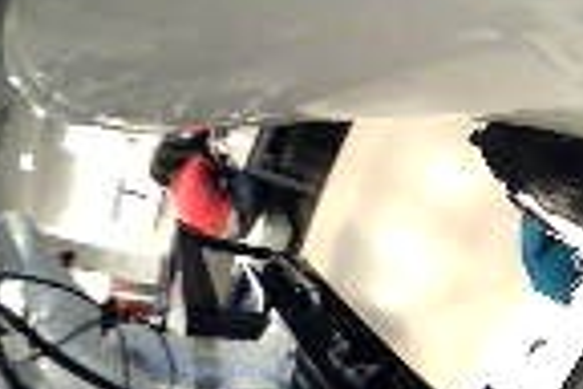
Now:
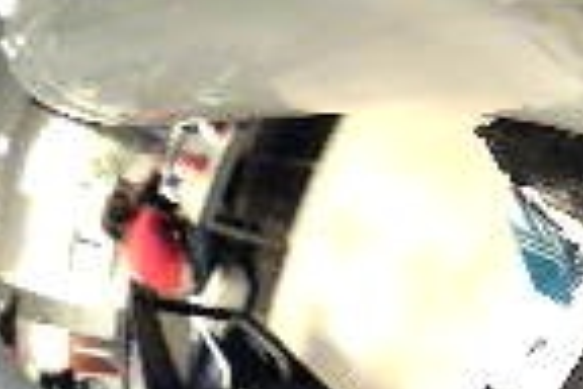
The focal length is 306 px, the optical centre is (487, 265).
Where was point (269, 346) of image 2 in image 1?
[304, 280]
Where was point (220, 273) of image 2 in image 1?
[265, 219]
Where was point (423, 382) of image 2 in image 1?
[427, 297]
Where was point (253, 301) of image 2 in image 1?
[293, 244]
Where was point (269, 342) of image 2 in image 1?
[305, 277]
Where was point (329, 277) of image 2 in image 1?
[358, 207]
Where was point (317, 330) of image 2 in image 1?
[344, 253]
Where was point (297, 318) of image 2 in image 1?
[328, 244]
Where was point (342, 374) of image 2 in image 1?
[360, 291]
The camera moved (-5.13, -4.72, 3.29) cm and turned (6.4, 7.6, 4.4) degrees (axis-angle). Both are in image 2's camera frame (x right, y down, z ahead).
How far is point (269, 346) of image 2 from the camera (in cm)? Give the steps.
Same point in image 1: (304, 280)
Lens distortion: too large to triangulate
Depth ≈ 75.9 cm
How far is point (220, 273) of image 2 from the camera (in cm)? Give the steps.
Same point in image 1: (265, 219)
Lens distortion: too large to triangulate
Depth ≈ 138.4 cm
